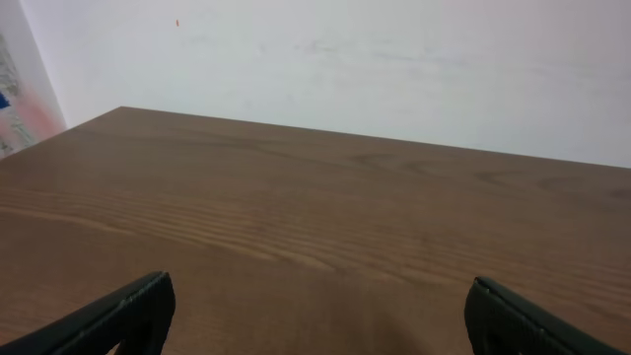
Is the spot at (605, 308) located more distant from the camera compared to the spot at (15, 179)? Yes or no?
No.
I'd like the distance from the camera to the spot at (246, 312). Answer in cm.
~27.8 cm.
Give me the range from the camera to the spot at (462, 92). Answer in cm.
~59.0 cm.
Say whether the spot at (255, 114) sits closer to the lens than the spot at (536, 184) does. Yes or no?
No.
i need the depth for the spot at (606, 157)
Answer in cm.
~58.5 cm.
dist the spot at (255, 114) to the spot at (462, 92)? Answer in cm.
~42.2 cm.
